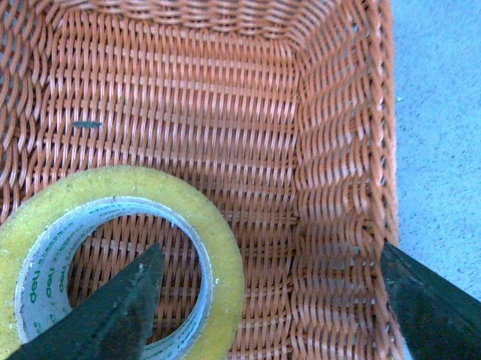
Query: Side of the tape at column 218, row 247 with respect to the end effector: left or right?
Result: Left
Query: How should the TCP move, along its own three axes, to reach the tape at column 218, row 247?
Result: Left 1.8 cm, down 2.2 cm and forward 2.6 cm
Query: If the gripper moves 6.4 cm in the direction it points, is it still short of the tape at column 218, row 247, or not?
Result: No
